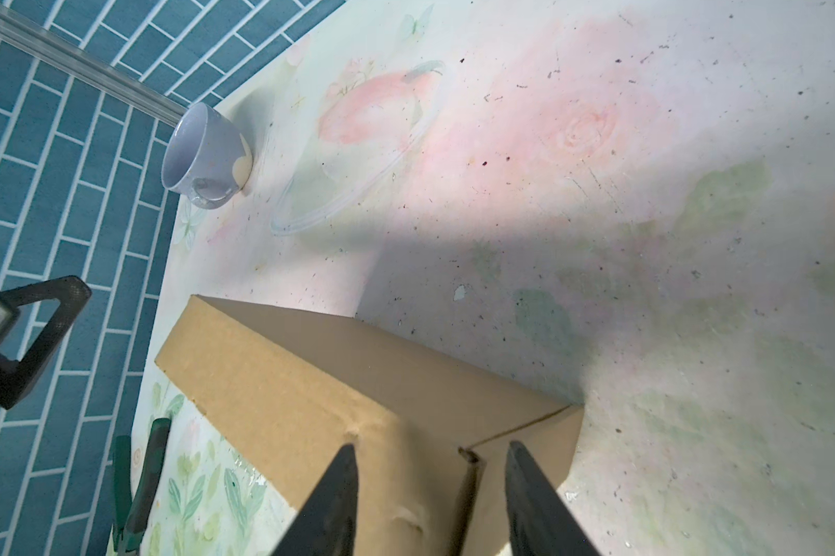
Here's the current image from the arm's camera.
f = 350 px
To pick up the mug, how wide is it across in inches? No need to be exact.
approx. 5 inches
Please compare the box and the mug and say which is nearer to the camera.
the box
